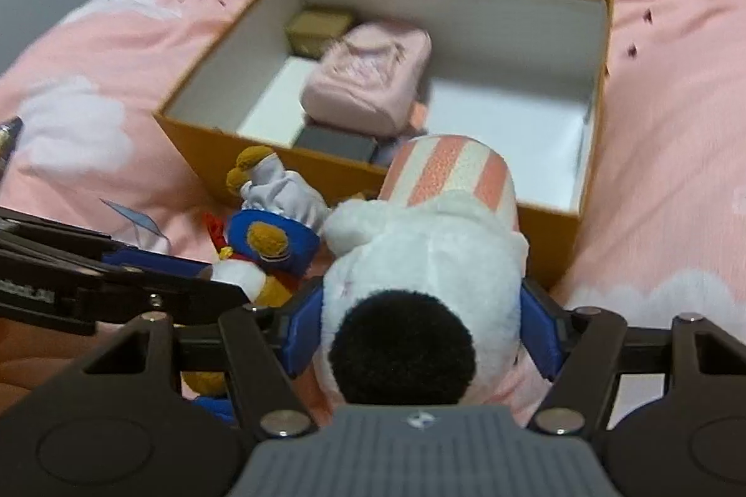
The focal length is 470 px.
Q: With one ping from a sonar on the camera, would it pick up the echo off the white plush after the one off the pink pouch?
(A) no
(B) yes
A: (A) no
Q: Sweeping a ruler's edge top-to-bottom across the picture, which object does it meet first, the white plush or the pink pouch?
(A) the pink pouch
(B) the white plush
A: (A) the pink pouch
Q: If this picture were rotated 90 degrees counterclockwise, which of the white plush or the pink pouch would be further left?
(A) the white plush
(B) the pink pouch
A: (B) the pink pouch
